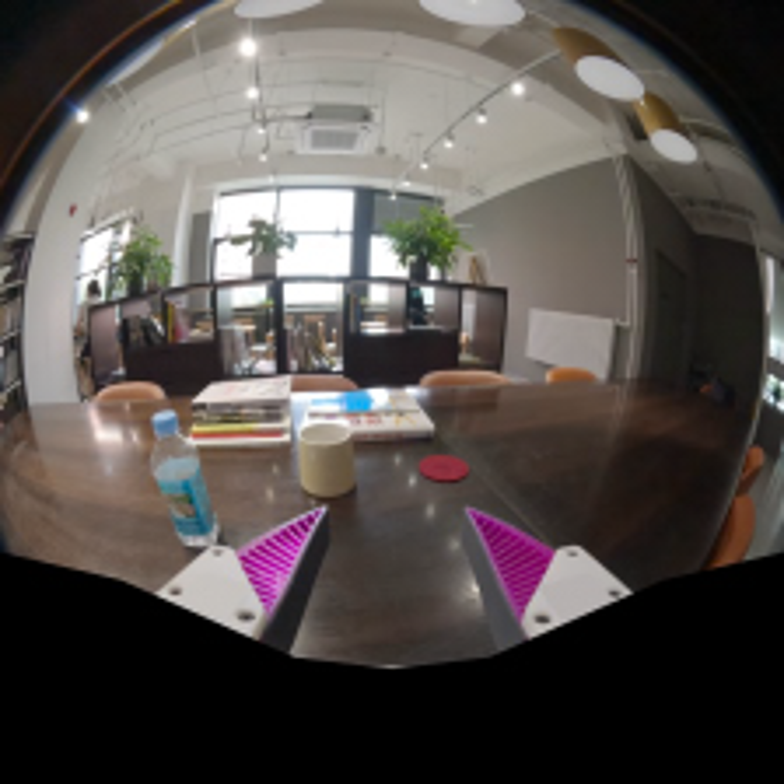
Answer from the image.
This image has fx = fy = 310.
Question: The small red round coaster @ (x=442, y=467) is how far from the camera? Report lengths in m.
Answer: 0.525 m.

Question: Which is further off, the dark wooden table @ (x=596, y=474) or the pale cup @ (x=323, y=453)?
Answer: The dark wooden table.

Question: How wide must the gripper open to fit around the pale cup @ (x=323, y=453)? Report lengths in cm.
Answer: 7.7 cm.

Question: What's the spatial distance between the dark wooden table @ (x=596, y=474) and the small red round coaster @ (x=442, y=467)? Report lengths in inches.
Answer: 12.2 in.

